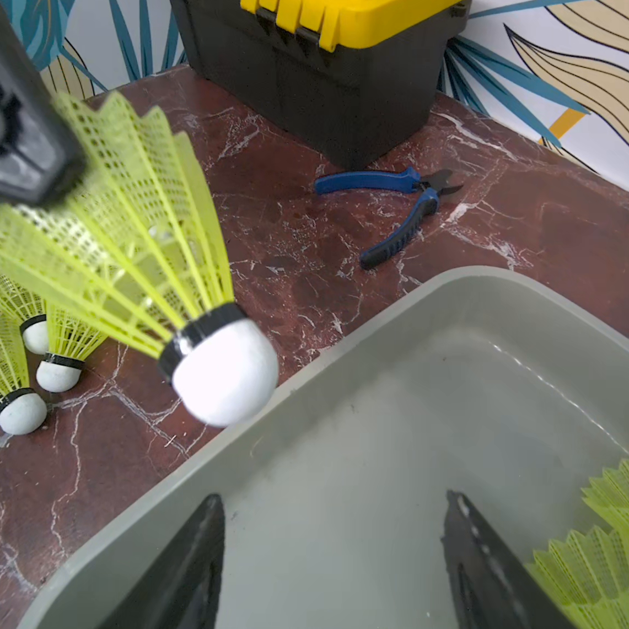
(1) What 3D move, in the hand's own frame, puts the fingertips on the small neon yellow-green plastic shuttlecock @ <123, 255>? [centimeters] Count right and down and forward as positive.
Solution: -5.1, -5.7, 2.2
